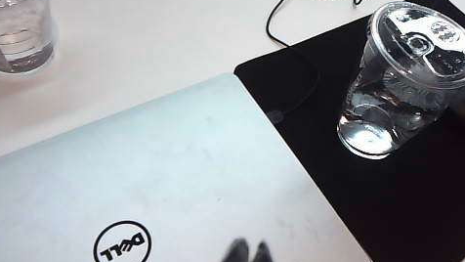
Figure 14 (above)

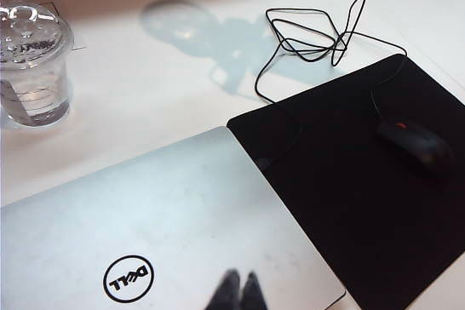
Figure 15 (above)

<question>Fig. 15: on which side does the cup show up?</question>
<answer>left</answer>
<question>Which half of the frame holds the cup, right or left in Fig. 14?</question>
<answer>right</answer>
